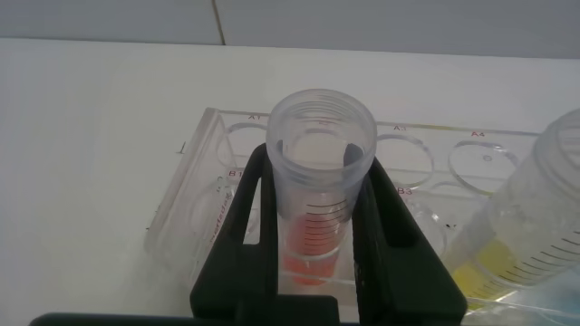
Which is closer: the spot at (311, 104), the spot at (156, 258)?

spot at (311, 104)

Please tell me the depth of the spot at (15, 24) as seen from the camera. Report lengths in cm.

33.8

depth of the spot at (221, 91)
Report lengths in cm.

27.7

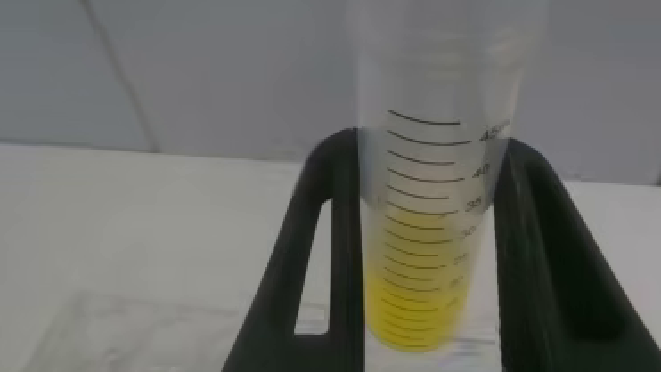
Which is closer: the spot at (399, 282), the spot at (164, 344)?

spot at (399, 282)

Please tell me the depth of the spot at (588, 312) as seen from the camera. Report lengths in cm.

8.2

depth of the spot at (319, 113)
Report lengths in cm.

42.0

